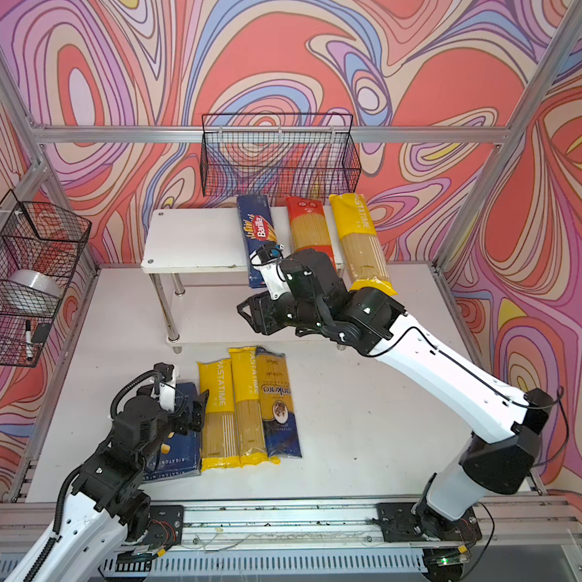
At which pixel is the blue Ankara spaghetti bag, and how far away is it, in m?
(281, 438), 0.839 m
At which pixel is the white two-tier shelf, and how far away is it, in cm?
(180, 243), 78.8 cm
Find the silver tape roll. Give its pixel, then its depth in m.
(44, 283), 0.750 m
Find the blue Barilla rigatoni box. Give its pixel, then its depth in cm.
(179, 454), 77.7 cm
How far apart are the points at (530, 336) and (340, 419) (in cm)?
49.9
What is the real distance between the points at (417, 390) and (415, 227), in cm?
85.1
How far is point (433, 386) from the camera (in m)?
0.464
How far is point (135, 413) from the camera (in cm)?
58.2
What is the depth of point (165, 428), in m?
0.669
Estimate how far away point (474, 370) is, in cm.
45.4
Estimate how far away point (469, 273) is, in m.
1.132
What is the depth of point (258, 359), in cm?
97.5
